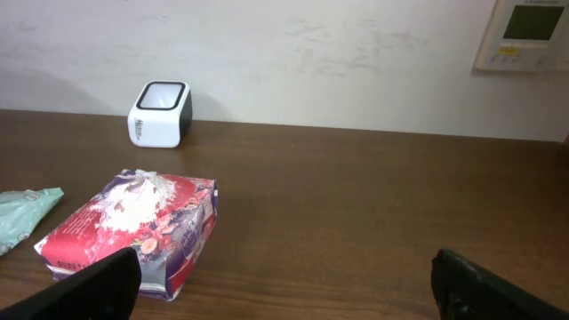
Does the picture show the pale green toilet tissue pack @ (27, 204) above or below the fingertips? above
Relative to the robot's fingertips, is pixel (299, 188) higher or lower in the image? higher
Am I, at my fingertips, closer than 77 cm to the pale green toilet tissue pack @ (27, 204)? yes
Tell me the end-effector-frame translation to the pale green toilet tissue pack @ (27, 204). left: 29.4 cm, then down: 11.3 cm, then forward: 20.2 cm
